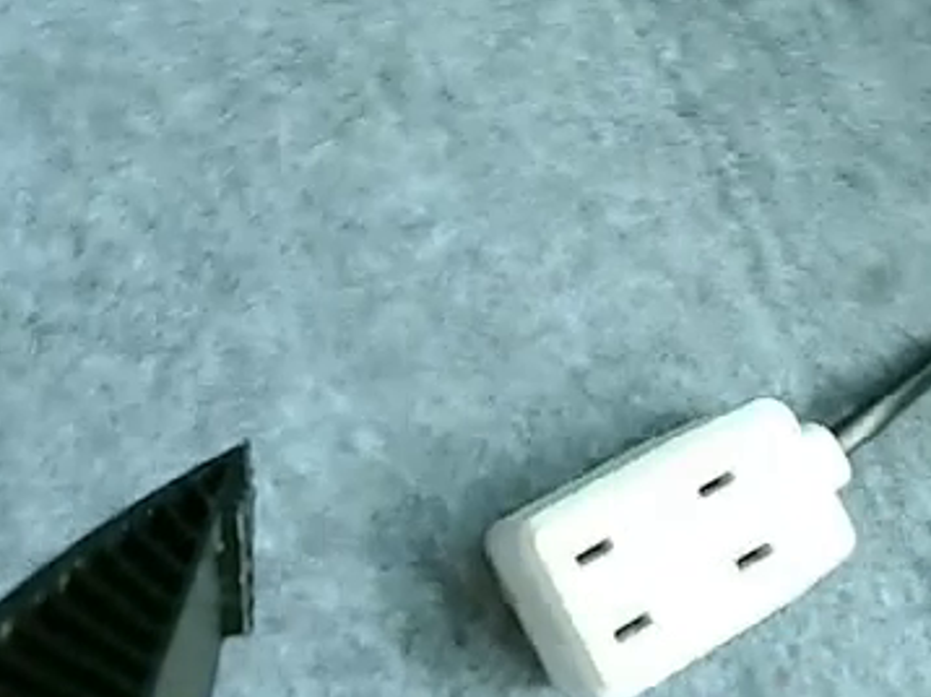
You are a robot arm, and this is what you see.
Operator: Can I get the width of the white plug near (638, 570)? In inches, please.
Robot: Approximately 1.2 inches.
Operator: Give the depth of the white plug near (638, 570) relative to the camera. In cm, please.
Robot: About 17.2 centimetres from the camera.
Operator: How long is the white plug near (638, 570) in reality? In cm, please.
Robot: Roughly 5.8 centimetres.
